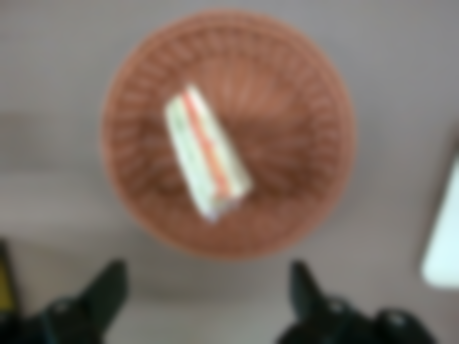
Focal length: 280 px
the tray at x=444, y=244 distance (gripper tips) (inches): 16
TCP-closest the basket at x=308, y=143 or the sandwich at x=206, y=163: sandwich
